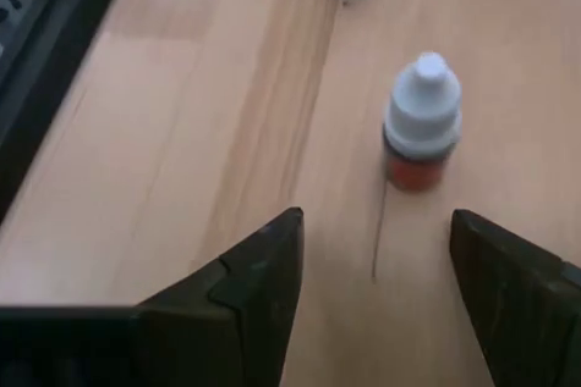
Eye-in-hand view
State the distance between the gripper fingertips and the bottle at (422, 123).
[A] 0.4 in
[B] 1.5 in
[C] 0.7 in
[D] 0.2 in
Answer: B
